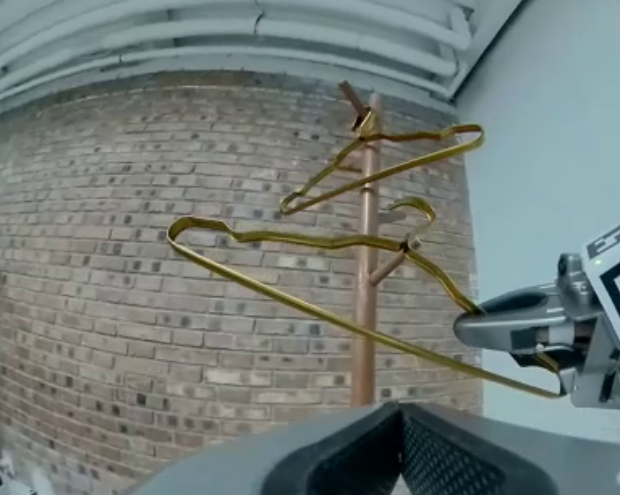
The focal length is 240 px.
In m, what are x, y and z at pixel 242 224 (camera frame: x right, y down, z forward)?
(-0.244, -0.085, 0.922)

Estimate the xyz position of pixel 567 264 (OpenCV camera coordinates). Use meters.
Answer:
(0.224, 0.006, 0.139)

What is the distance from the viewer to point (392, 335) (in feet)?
2.563

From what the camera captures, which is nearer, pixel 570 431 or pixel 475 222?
pixel 570 431

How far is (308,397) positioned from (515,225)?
0.944 m

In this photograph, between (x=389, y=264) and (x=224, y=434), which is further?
(x=224, y=434)

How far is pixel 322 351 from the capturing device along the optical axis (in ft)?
2.519

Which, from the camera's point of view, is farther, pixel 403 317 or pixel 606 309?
pixel 403 317

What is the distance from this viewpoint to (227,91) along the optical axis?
1.169 metres

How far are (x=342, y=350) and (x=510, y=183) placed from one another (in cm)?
88.9

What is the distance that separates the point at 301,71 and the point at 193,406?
152.1 cm

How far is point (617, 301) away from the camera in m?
0.074

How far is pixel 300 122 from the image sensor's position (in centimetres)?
109.9

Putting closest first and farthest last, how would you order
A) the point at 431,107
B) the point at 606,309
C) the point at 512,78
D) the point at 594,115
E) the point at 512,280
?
the point at 606,309 < the point at 594,115 < the point at 512,280 < the point at 512,78 < the point at 431,107

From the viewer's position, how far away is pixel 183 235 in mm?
908

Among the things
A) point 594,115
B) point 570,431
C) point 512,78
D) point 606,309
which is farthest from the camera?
point 512,78

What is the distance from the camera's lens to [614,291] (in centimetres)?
7.7

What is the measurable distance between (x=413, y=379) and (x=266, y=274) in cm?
63.6

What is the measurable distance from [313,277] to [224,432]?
23.50 inches

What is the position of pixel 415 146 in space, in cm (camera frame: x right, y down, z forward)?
(47.2, -50.6, 108.1)

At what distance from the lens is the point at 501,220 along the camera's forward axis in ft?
2.470

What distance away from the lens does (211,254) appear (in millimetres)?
883

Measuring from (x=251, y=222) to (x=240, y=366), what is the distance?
1.606 ft
